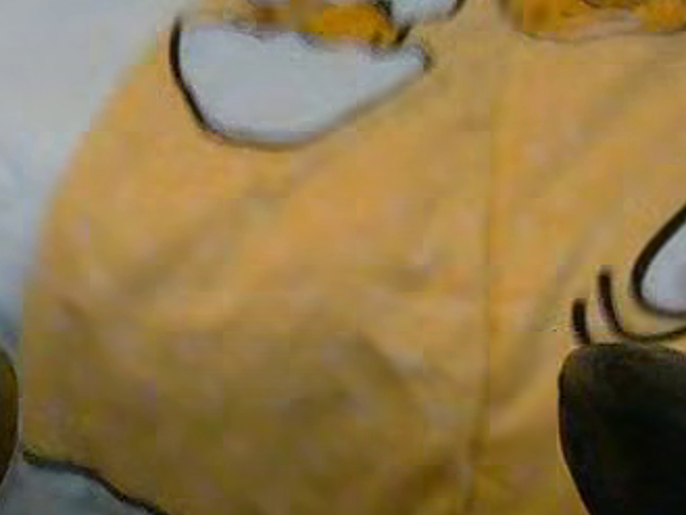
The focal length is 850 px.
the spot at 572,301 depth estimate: 12 in
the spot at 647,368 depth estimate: 4 in
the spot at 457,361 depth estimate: 12 in
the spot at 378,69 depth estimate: 17 in
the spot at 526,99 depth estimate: 16 in
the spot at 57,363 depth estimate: 13 in
